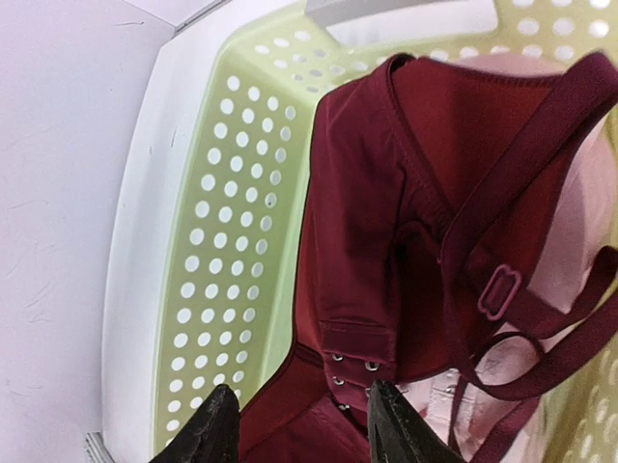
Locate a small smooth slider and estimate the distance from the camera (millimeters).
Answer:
[500,289], 83 millimeters

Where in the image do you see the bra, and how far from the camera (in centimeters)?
(406, 241), 12.3 centimeters

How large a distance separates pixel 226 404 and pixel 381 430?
44 millimetres

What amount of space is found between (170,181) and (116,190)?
0.604 ft

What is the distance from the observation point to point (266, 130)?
19.3 centimetres

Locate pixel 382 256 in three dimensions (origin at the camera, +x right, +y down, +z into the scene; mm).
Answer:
(30, 9, 122)

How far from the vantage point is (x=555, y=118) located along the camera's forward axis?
0.204ft

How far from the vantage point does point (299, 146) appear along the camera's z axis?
212 millimetres

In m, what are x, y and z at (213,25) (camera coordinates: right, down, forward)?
(-0.112, -0.261, 0.352)

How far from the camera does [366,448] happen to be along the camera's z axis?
121 millimetres

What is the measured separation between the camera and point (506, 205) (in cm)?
8.6

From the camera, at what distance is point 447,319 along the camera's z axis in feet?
0.312

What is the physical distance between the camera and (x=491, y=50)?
0.360ft

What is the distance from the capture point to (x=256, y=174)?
193 millimetres

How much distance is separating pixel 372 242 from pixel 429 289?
28 mm

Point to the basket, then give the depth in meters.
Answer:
(222, 222), 0.182 meters

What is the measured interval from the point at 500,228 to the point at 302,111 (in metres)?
0.153

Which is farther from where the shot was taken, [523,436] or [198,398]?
[198,398]

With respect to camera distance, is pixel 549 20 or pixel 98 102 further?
pixel 98 102
